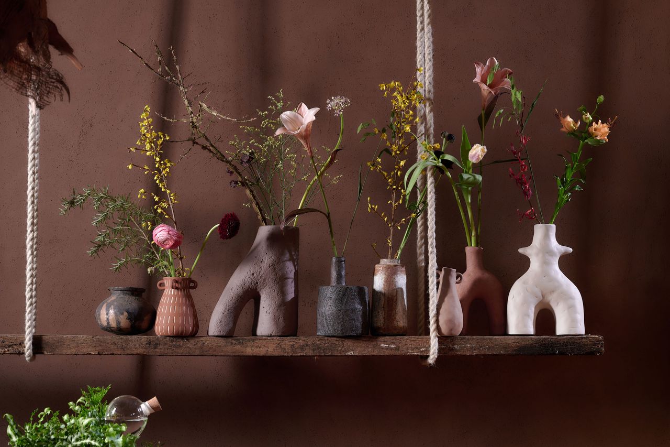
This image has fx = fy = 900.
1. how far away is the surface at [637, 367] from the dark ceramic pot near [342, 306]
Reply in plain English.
Straight-line distance, the dark ceramic pot near [342, 306] to the surface at [637, 367]: 0.71 m.
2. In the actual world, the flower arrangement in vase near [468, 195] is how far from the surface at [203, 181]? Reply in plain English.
The direct distance between the flower arrangement in vase near [468, 195] and the surface at [203, 181] works out to 0.60 m.
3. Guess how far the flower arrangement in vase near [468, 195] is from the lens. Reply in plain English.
The camera sees the flower arrangement in vase near [468, 195] at a depth of 1.89 m.
